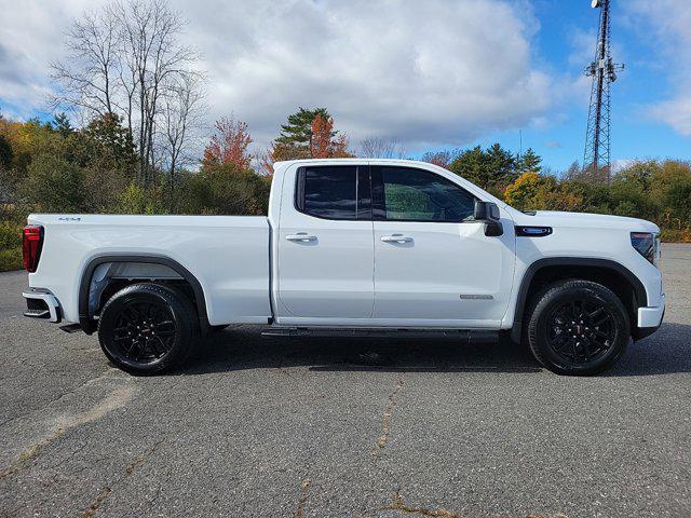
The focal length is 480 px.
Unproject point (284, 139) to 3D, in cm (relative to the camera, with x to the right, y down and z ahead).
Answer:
(-525, -1027, 4125)

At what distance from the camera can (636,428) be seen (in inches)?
130

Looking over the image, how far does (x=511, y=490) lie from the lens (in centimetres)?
257

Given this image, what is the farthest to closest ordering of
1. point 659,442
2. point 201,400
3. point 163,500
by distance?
point 201,400 → point 659,442 → point 163,500

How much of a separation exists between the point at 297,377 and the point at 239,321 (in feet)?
2.43

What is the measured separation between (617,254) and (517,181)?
2084cm

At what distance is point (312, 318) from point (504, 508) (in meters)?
2.37

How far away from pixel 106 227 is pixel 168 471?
2.37m

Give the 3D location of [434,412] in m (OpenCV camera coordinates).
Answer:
(0.66, 1.14, 3.56)

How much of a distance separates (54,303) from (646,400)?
16.7 ft

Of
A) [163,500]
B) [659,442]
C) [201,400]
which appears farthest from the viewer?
[201,400]

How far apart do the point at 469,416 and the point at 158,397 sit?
96.1 inches

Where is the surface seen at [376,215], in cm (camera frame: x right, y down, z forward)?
(28, -40, 434)

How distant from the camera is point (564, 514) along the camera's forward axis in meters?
2.38

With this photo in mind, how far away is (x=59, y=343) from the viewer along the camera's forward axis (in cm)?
541

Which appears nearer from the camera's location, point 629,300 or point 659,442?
point 659,442

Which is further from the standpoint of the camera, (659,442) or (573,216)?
(573,216)

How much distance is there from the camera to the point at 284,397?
385 cm

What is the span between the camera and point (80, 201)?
16.7 meters

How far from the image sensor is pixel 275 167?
4.64 metres

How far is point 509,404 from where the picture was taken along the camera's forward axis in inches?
147

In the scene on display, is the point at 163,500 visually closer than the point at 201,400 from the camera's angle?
Yes

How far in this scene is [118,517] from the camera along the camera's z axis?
2.34m
